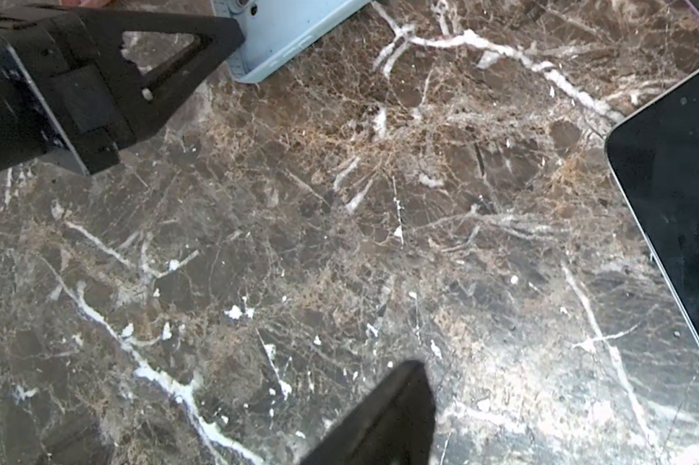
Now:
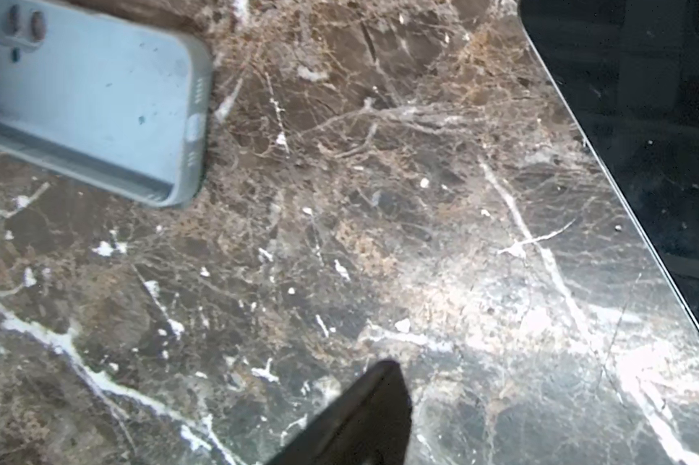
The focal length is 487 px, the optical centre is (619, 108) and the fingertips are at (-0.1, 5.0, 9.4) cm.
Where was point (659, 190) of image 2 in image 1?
out of view
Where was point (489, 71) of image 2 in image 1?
[576, 191]
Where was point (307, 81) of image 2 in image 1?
[426, 186]
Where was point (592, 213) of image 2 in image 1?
[655, 319]
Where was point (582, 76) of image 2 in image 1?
[653, 203]
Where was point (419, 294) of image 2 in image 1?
[501, 378]
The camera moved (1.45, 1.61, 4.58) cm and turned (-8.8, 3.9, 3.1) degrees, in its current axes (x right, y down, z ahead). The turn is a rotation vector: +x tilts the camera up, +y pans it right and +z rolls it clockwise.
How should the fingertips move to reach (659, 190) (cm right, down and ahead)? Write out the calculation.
Same point in image 1: out of view, so can't triangulate
Estimated depth ~ 16.4 cm
Right of the camera ~ 1.3 cm
Down from the camera ~ 2.6 cm
From the fingertips = (right, down, depth) - fingertips = (1.3, 2.6, 16.4) - (-0.1, 5.0, 9.4) = (1.4, -2.4, 7.0) cm
Would the fingertips close on that exact spot? no
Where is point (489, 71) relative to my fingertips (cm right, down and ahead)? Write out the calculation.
Same point in image 1: (576, 191)
Lens distortion: small
With the camera's turn undone = (576, 191) rotated by (8.8, -3.9, -3.1) degrees = (546, 119)
Shift in x = 546 - 489 = 57 px
Pixels from centre = 546 - 619 = -73 px
Depth = (focal length * move right - pixels from centre * move ahead) / shift = (487 * 1.45 - (-73) * 4.58) / 57 = (706.15 - (-334.34)) / 57 = 1040.49 / 57 = 18.3 cm
Right of the camera = (x - centre x) * depth / focal length = (489 - 619) * 18.3 / 487 = -4.9 cm
Down from the camera = (y - centre y) * depth / focal length = (71 - 108) * 18.3 / 487 = -1.4 cm
From the fingertips = (right, down, depth) - fingertips = (-4.9, -1.4, 18.3) - (-0.1, 5.0, 9.4) = (-4.8, -6.4, 8.9) cm
Would the fingertips close on that exact spot? no
